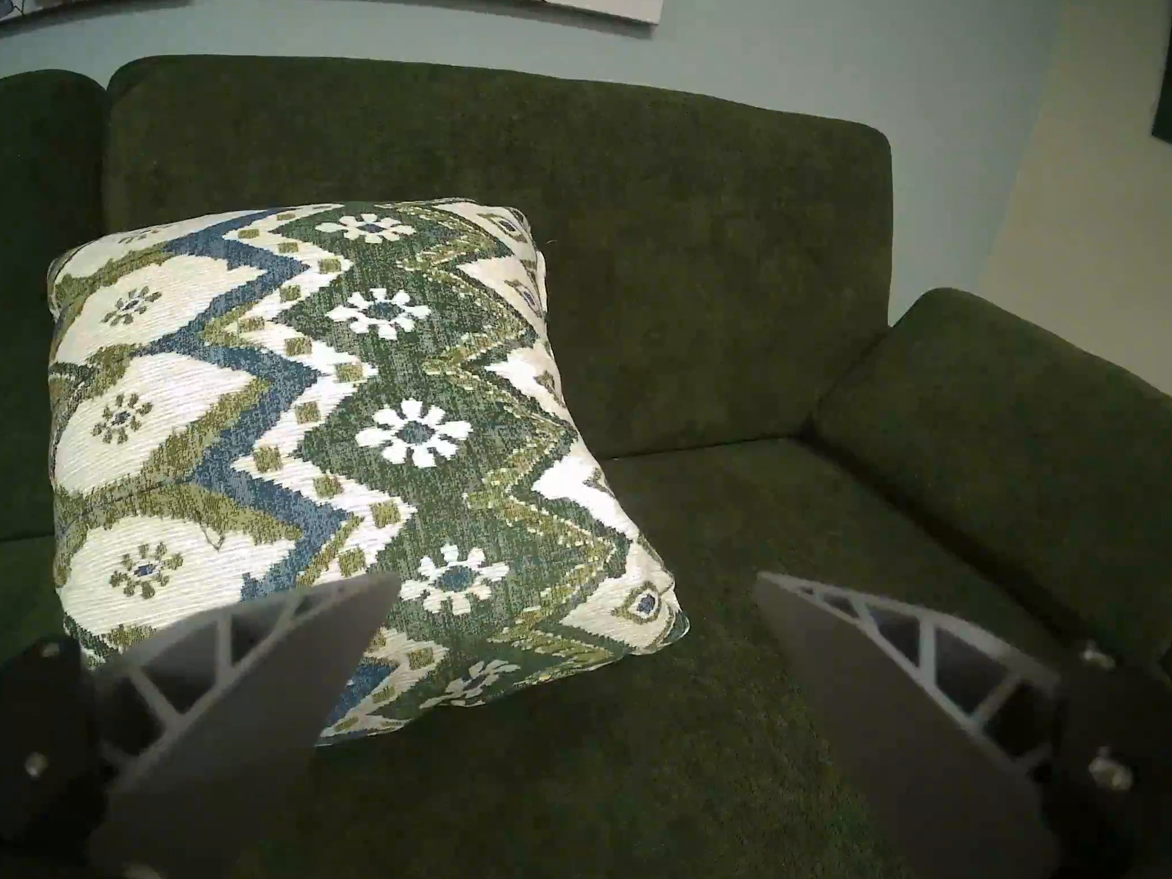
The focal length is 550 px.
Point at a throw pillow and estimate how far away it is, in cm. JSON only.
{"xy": [354, 449], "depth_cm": 29.2}
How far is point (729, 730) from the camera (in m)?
0.388
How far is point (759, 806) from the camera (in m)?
0.343
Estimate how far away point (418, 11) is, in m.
0.730
